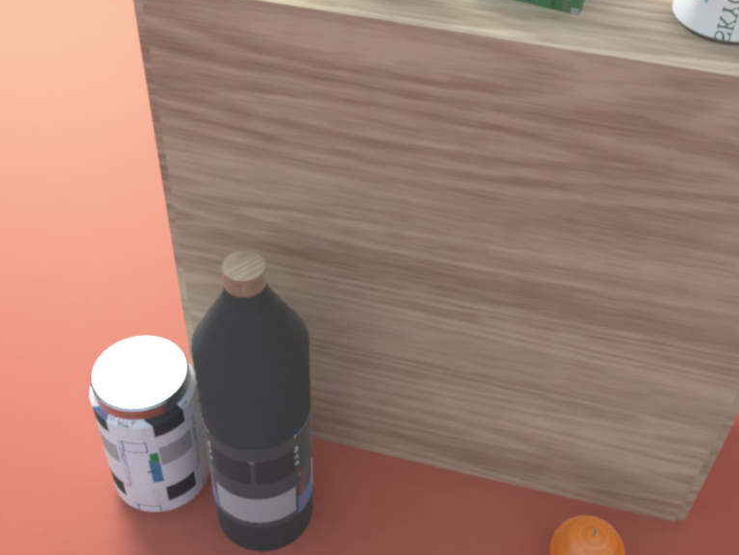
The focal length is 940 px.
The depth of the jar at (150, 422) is 0.76 m.
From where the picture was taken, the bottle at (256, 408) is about 0.69 m away.
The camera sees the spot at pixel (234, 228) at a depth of 0.75 m.
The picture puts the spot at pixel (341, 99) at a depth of 0.64 m.
